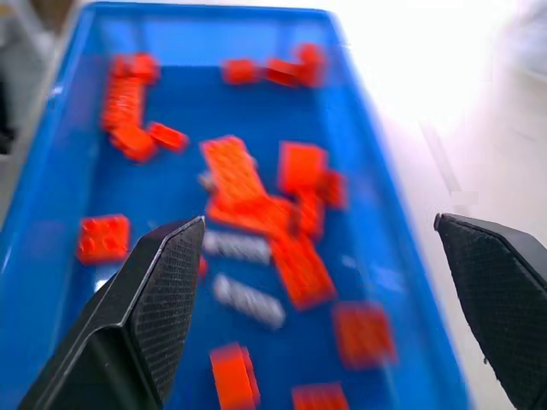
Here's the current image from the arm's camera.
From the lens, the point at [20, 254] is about 17.0 centimeters away.
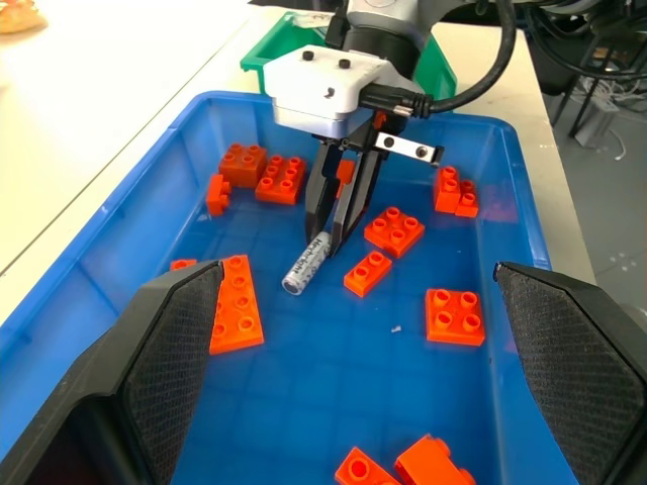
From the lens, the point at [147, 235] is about 24.3 centimeters away.
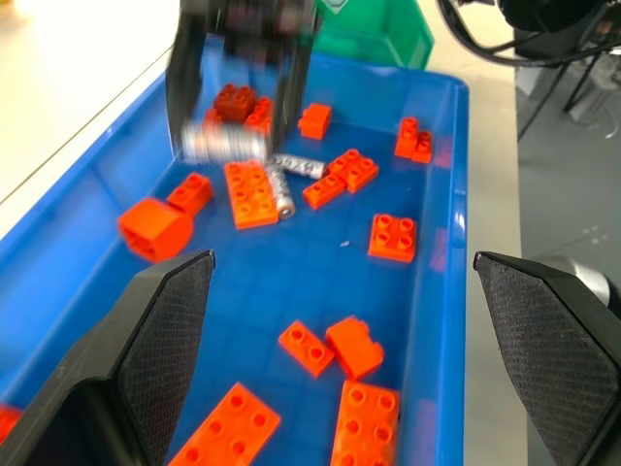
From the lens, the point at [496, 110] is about 38.5 centimeters away.
